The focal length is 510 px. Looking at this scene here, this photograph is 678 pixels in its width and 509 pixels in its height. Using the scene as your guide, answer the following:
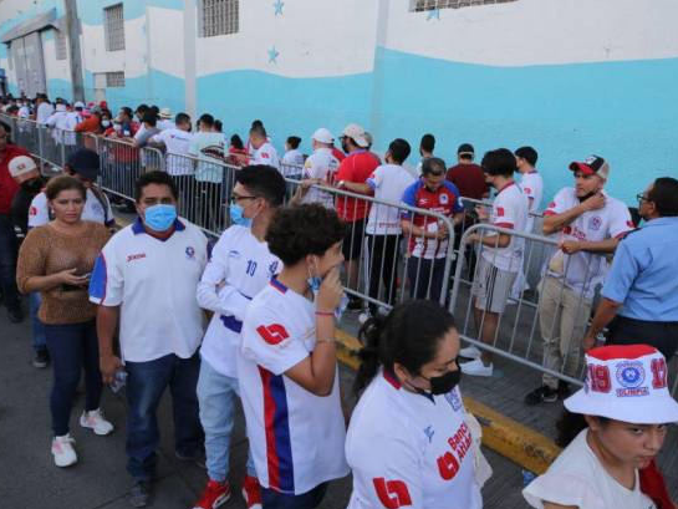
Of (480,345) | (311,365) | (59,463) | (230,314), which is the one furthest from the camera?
(480,345)

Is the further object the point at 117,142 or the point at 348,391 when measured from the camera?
the point at 117,142

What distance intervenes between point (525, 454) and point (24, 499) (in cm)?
320

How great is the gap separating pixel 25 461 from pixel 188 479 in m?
1.10

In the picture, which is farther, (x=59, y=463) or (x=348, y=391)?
(x=348, y=391)

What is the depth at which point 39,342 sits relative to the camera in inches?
184

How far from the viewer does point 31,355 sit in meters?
4.94

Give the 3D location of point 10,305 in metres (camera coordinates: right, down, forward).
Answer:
(-3.54, 0.56, 5.73)

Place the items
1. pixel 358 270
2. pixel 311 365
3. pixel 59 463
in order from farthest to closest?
pixel 358 270
pixel 59 463
pixel 311 365

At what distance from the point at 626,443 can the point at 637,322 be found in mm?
1963

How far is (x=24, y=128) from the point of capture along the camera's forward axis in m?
12.8

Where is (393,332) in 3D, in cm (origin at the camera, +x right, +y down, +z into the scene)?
(17, 24, 156)

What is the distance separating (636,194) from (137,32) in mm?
15894

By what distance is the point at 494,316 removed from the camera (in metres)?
4.64

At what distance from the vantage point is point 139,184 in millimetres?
3027

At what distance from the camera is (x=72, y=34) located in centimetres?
1205

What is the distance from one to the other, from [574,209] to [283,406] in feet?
9.47

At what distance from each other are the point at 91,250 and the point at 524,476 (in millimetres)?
3255

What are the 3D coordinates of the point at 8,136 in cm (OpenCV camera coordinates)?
(-343, -122, 561)

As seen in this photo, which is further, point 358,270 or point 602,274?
point 358,270

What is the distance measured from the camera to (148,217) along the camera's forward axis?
2.89m

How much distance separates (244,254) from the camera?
269 centimetres

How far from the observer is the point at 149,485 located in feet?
10.4
